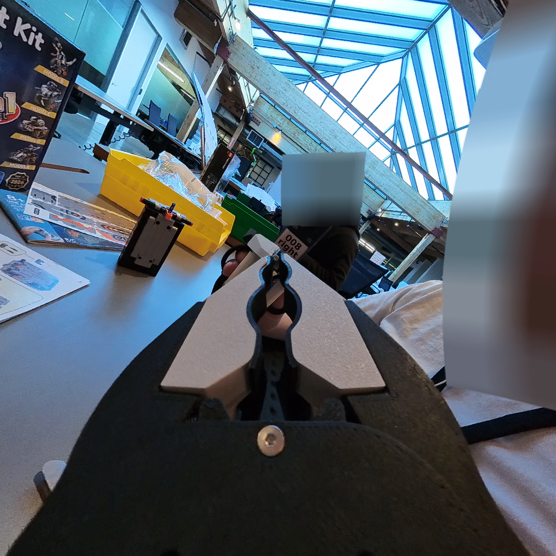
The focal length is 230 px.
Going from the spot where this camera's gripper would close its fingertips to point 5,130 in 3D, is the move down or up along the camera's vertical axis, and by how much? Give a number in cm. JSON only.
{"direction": "up", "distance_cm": 17.0}

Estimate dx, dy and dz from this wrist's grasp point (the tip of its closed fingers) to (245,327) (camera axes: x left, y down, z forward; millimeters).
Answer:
(11, 32, -69)

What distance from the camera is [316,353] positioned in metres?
0.074

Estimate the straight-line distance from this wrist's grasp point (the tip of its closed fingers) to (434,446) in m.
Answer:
0.119

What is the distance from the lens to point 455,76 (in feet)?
15.254

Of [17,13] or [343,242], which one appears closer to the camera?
[17,13]

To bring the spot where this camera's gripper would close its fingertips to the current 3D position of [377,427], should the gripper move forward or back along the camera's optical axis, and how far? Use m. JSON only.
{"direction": "back", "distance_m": 0.097}

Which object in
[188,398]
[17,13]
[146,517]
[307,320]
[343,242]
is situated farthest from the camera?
[343,242]

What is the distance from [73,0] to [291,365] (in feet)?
20.997

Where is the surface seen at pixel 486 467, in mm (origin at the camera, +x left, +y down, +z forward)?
(-172, 157, 193)

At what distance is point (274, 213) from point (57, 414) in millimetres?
1131

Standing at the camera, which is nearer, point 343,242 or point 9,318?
point 9,318

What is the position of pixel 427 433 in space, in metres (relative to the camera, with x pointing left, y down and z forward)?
(-0.035, 0.036, 0.055)

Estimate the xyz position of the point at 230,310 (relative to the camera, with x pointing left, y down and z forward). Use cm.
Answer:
(1.8, 1.3, 9.1)

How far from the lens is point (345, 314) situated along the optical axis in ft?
0.290

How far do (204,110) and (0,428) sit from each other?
147.5cm

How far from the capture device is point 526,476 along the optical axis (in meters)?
0.175

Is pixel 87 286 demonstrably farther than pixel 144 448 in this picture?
Yes

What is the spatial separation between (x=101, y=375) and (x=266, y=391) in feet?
0.581

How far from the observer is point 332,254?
1178 mm

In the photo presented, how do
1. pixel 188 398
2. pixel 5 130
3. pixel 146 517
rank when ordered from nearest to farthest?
pixel 146 517, pixel 188 398, pixel 5 130

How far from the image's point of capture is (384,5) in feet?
14.331

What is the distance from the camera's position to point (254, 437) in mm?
51

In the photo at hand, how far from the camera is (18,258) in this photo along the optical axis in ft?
0.852

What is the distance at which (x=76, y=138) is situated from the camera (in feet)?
10.250

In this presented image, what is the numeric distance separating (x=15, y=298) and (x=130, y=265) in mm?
150

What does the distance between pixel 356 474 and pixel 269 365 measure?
318 mm
